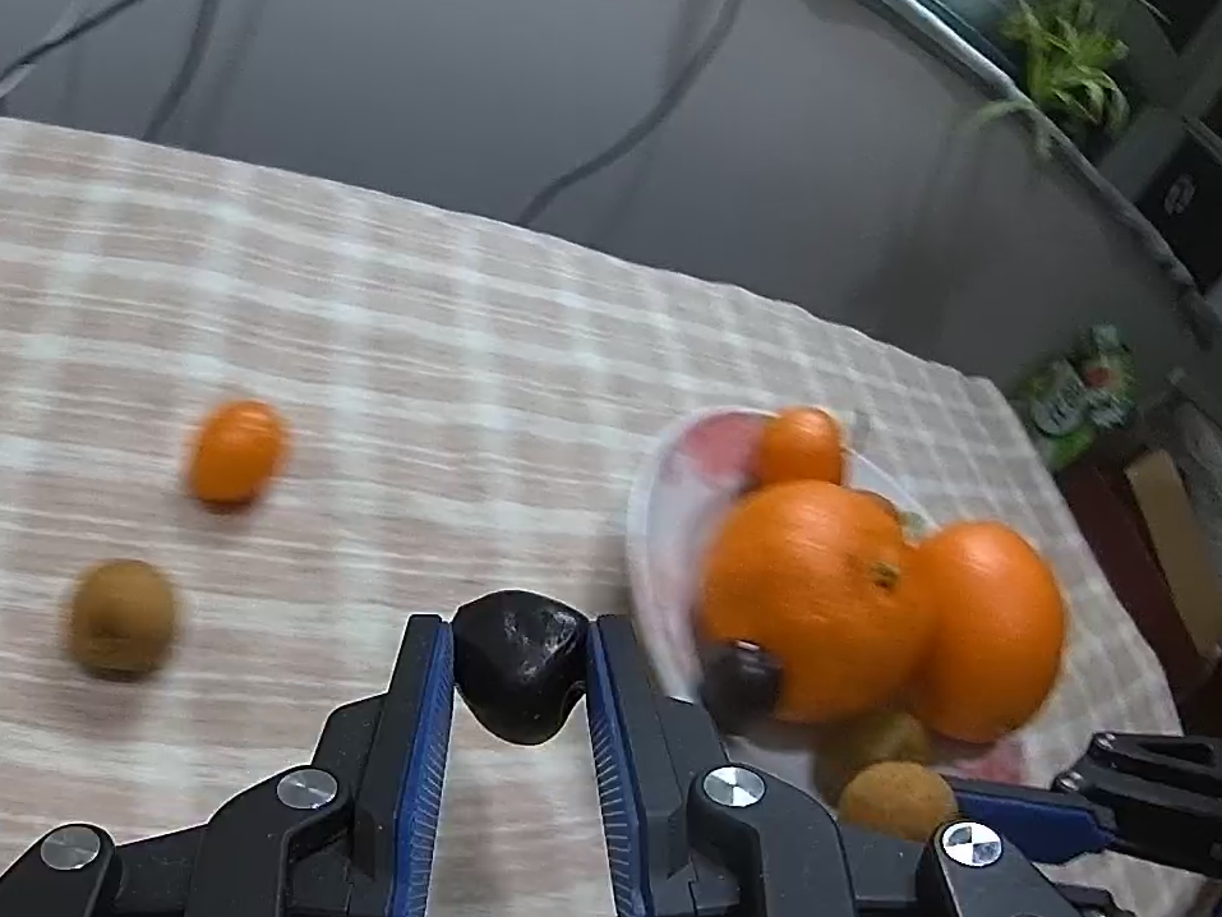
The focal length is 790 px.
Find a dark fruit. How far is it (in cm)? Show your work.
Position in the image: (520, 664)
Edge pixels: (517, 745), (521, 591)
Size in the image = √((521 − 517)² + (745 − 591)²) = 154 px
Real size ≈ 2.5 cm
Distance = focal length × real size ÷ size in the image = 790 × 2.5 ÷ 154 = 12.8 cm
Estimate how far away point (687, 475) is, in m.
0.251
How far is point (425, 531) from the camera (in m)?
0.224
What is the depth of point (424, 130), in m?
0.464
